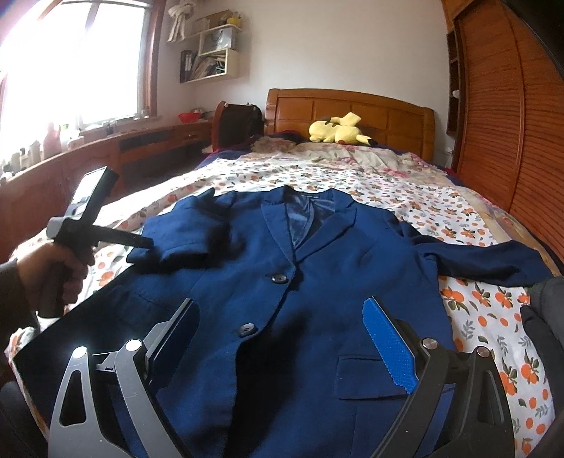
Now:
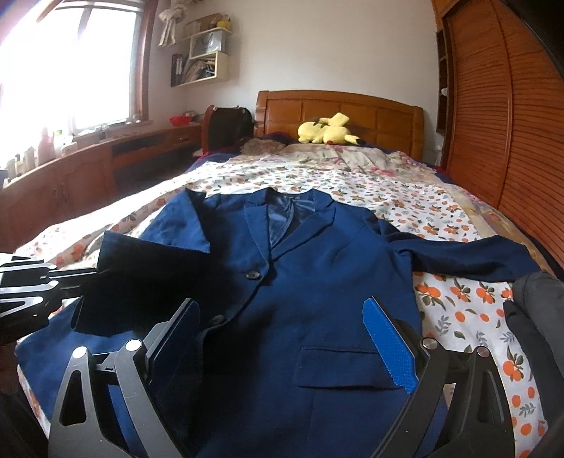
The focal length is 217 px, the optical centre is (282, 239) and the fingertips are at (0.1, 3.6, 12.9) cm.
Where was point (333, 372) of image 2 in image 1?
[373, 382]
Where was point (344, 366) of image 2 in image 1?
[383, 375]
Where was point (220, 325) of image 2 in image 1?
[253, 336]
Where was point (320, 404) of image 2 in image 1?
[363, 417]
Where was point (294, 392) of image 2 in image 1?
[334, 405]
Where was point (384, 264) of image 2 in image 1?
[411, 268]
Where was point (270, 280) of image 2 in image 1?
[298, 284]
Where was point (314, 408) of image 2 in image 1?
[357, 421]
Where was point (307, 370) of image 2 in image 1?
[347, 381]
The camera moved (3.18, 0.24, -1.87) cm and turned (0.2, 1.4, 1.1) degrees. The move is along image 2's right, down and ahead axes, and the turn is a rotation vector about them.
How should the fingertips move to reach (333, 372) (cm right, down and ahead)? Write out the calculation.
In image 1: (373, 382)
Lens distortion: too large to triangulate
Depth ≈ 16.5 cm
Right of the camera ≈ 4.6 cm
Down from the camera ≈ 12.0 cm
Offset = (right, down, depth) - fingertips = (4.6, 12.0, 16.5) - (0.1, 3.6, 12.9) = (4.5, 8.4, 3.6) cm
Between the fingers? no
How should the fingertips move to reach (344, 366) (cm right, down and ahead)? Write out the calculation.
In image 1: (383, 375)
Lens distortion: too large to triangulate
Depth ≈ 16.9 cm
Right of the camera ≈ 5.7 cm
Down from the camera ≈ 11.7 cm
Offset = (right, down, depth) - fingertips = (5.7, 11.7, 16.9) - (0.1, 3.6, 12.9) = (5.6, 8.1, 4.0) cm
Between the fingers? no
